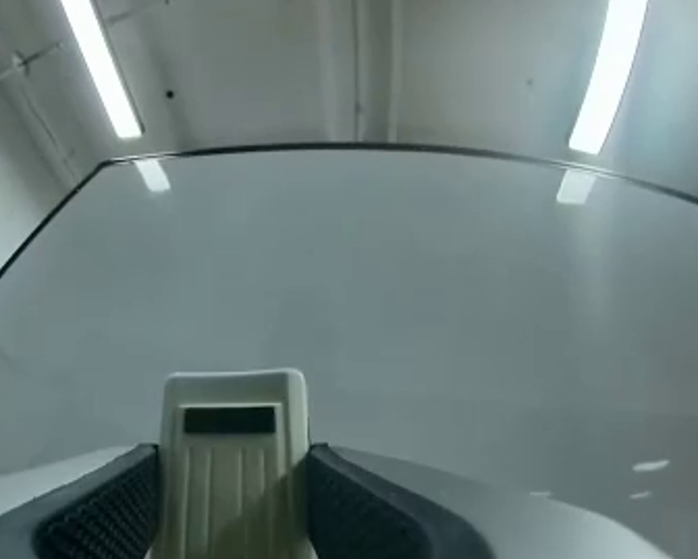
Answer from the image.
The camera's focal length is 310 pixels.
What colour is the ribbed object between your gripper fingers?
Cream or beige
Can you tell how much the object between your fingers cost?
No, I can't tell its price.
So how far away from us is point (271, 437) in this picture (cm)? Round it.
Approximately 9 cm.
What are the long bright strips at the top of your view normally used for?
Lighting a room
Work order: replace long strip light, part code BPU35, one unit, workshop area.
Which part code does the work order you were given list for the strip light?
The part code listed for the strip light is BPU35.
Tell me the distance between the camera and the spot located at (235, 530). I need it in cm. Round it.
Its depth is about 8 cm.
